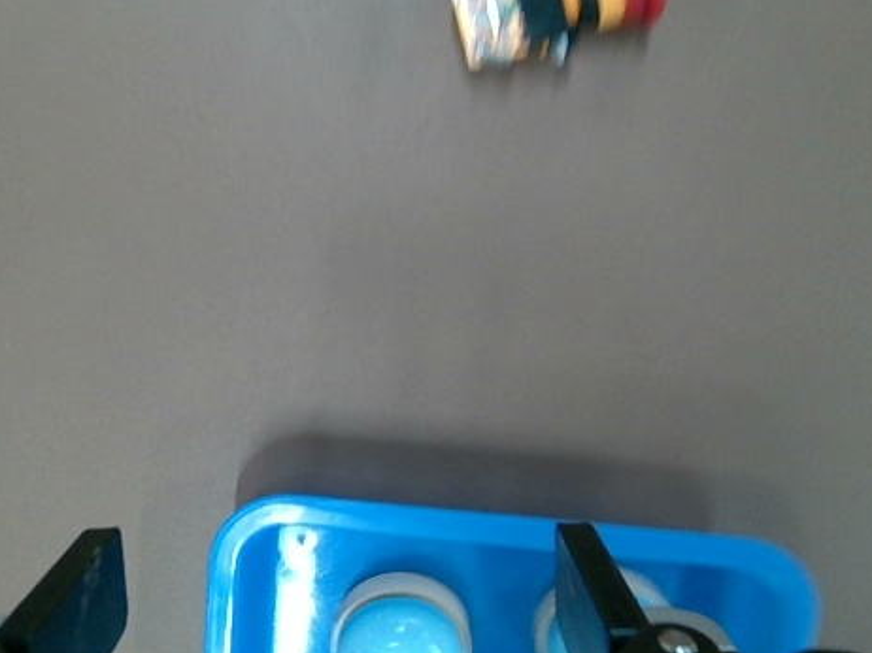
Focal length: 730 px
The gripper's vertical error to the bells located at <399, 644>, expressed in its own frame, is 11.5 centimeters down.
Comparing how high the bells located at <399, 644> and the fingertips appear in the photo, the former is lower.
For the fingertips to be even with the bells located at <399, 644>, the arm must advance 13.2 centimeters.
